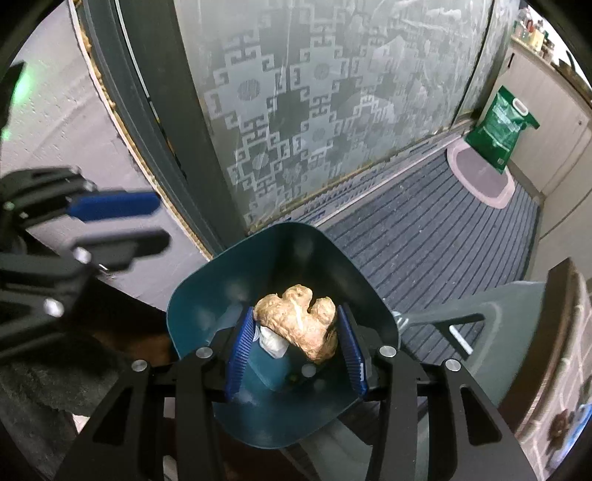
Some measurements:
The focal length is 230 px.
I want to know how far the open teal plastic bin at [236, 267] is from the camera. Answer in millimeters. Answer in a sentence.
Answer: From the viewpoint of this photo, the open teal plastic bin at [236, 267] is 300mm away.
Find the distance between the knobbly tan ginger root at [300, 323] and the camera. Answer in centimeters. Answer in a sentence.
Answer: The camera sees the knobbly tan ginger root at [300, 323] at a depth of 11.2cm.
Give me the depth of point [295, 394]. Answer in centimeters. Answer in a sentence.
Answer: The depth of point [295, 394] is 39.6cm.
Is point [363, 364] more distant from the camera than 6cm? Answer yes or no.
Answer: Yes.
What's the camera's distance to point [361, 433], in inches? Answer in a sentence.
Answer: In camera coordinates, point [361, 433] has a depth of 15.0in.
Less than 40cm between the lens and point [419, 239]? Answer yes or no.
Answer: No.
